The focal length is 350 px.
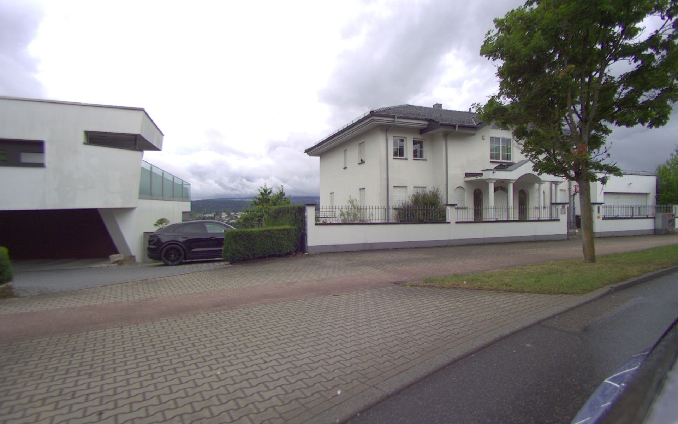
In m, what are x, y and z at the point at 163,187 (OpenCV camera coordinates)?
(-10.16, -1.17, 20.83)

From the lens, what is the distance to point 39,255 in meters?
18.2

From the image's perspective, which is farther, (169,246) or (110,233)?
(110,233)

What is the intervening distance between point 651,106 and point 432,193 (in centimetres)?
1020

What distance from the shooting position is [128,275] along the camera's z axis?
32.3 ft

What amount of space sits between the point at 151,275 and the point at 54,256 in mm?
13537

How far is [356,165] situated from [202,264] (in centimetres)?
1356

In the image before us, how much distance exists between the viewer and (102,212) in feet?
52.3

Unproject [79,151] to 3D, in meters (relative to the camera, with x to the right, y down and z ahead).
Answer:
(-10.87, -2.34, 14.93)

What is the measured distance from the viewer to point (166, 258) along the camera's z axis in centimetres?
1263

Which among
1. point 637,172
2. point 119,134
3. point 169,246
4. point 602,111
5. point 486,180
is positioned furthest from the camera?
point 637,172

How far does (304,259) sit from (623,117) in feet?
35.7

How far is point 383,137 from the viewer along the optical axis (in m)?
20.5

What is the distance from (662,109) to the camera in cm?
940

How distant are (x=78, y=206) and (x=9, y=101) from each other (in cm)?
466

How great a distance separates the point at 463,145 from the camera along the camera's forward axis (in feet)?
69.7

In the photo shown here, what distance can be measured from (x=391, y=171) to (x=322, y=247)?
8842 mm

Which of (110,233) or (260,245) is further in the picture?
(110,233)

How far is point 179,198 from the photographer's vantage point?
76.0 ft

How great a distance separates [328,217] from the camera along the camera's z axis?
1056 inches

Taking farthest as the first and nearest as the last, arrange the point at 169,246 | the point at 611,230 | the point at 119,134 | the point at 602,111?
the point at 611,230 → the point at 119,134 → the point at 169,246 → the point at 602,111

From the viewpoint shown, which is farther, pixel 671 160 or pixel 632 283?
pixel 671 160

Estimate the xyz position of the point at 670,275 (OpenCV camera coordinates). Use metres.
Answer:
(7.60, 1.46, 7.92)
